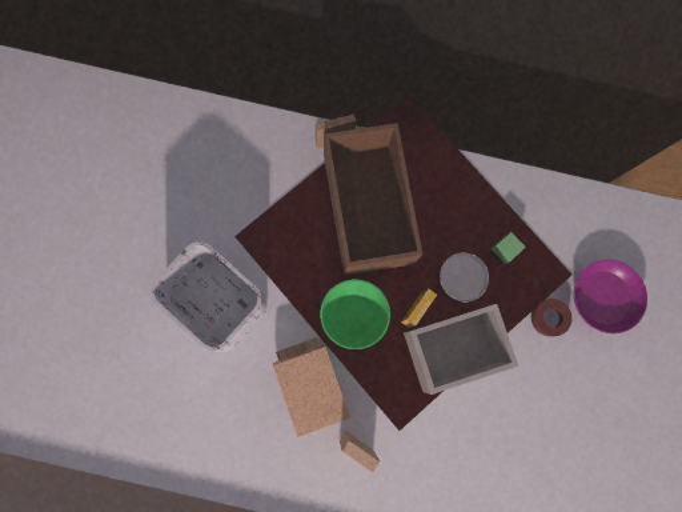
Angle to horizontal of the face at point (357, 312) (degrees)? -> 0
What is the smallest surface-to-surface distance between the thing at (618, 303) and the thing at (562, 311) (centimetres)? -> 1.0
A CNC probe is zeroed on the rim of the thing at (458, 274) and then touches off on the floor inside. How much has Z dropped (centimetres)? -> 1.0
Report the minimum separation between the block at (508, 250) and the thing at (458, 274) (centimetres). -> 2.8
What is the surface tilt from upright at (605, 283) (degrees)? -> 90
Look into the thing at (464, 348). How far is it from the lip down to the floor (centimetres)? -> 6.8
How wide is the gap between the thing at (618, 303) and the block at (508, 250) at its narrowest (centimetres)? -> 9.7
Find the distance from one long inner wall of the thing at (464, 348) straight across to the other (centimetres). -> 8.0
